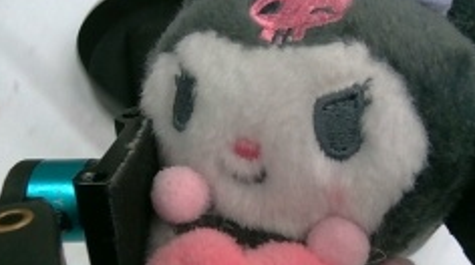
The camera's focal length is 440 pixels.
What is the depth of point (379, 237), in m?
0.088
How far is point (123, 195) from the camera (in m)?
0.079
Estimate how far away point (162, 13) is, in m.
0.374
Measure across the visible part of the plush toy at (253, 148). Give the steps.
Actual size: about 6.9 cm
Edge pixels: (141, 106), (441, 218)
Apparent size = sqrt((441 - 141)^2 + (218 - 106)^2) = 320 px
